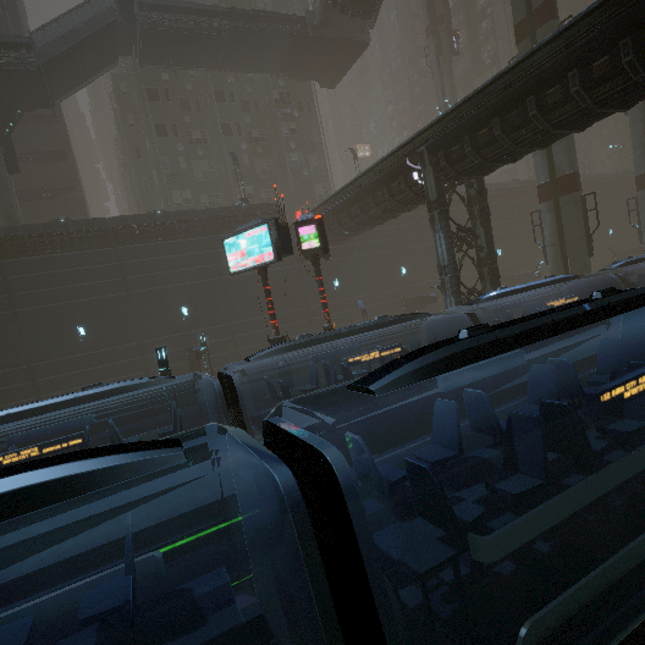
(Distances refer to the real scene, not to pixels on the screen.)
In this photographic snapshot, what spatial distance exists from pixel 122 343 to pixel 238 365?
24.8 feet

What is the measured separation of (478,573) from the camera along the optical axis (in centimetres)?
546

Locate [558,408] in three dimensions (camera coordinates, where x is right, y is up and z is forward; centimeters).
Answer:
(278, -104, 475)

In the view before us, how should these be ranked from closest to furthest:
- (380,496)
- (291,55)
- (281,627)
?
(281,627) < (380,496) < (291,55)

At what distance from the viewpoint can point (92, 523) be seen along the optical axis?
7.67 metres

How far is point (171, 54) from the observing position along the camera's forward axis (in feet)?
97.0

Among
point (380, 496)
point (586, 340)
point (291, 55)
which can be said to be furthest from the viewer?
point (291, 55)

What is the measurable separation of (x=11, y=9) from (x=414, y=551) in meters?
47.4

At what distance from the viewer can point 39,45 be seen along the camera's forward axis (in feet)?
77.2

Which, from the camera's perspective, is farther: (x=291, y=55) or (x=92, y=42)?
(x=291, y=55)

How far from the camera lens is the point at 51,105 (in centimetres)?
2589

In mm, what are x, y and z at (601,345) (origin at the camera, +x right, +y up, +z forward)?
(5170, -449, 7592)

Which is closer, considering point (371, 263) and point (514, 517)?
point (514, 517)

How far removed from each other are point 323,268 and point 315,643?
1106 inches

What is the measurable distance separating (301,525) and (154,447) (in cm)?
141

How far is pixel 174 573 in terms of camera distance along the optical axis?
8.18 metres

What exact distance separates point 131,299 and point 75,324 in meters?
3.48

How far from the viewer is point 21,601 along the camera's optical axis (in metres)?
6.86

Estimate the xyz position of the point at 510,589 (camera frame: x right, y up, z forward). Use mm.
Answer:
(2676, -3846, 5565)

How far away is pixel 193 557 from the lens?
27.5 feet

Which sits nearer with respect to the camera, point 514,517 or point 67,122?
point 514,517

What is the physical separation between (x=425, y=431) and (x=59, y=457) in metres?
10.1

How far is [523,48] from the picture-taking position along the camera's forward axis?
23865 millimetres
